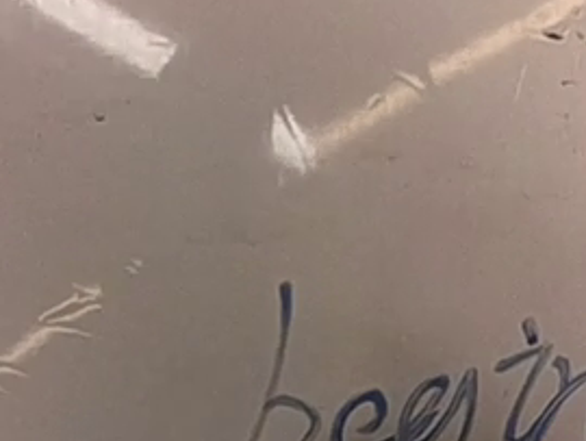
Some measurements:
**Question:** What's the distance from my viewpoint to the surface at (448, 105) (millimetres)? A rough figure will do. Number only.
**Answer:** 135

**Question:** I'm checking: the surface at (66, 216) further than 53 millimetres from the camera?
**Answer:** yes

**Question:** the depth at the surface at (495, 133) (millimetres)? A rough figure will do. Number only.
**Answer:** 136

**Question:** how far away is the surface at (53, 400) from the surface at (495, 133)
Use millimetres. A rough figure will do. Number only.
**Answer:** 100

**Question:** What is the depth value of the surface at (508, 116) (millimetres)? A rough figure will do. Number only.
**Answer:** 136

